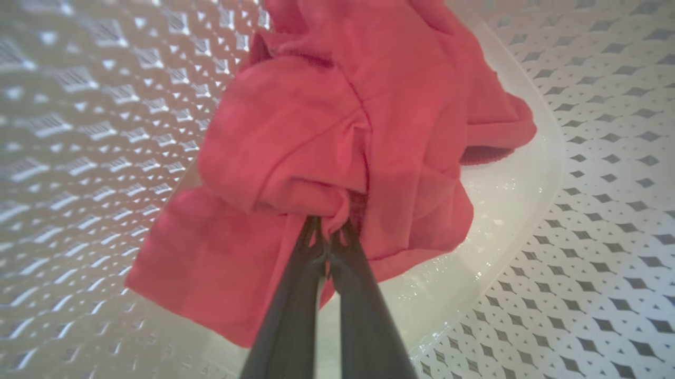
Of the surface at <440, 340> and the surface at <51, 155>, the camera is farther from the surface at <440, 340>.
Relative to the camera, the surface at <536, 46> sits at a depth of 109 millimeters.
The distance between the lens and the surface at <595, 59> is 96 millimeters.
